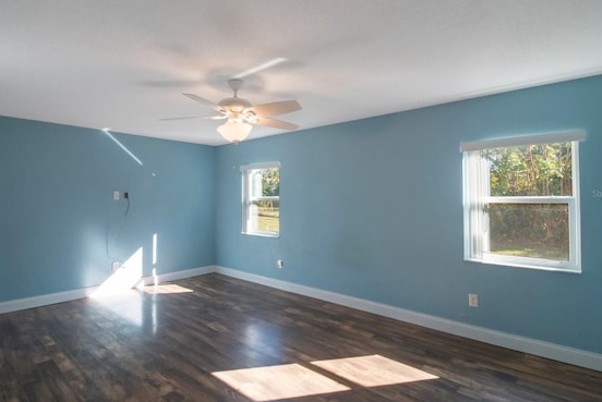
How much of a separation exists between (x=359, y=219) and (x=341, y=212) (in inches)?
10.6

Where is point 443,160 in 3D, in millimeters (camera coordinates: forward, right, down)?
(3505, 1476, -423)

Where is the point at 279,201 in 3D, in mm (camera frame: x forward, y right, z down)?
(5057, -336, -2)

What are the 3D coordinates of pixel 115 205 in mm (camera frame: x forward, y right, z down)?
(4750, -2763, 64)

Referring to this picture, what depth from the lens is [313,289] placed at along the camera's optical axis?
4607mm

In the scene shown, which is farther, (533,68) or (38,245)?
(38,245)

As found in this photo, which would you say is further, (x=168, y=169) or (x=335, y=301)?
(x=168, y=169)

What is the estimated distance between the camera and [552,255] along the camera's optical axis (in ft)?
9.95

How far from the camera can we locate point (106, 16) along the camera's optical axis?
1.73m

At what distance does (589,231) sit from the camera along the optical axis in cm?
279

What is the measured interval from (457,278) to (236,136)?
2586 millimetres

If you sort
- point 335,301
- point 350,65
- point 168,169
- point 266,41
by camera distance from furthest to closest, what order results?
point 168,169 > point 335,301 > point 350,65 > point 266,41

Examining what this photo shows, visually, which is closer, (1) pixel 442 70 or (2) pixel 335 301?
(1) pixel 442 70

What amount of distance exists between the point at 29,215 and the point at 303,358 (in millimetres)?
3805

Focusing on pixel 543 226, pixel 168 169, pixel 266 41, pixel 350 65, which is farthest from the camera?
pixel 168 169

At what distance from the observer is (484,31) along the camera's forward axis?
2.01m

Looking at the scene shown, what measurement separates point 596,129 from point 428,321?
228cm

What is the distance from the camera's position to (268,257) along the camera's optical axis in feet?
17.0

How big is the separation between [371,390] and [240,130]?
2.19 meters

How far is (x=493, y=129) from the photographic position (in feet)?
10.5

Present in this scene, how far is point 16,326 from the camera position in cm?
342

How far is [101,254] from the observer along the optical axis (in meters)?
4.61

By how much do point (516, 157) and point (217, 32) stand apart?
286 cm
